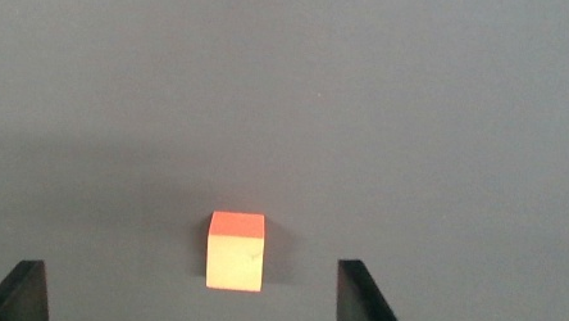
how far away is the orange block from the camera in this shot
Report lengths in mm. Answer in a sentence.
The scene depth at the orange block is 535 mm.
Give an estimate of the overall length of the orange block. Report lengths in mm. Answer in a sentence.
Measured along its longest side, the orange block is about 84 mm.
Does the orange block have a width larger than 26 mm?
yes
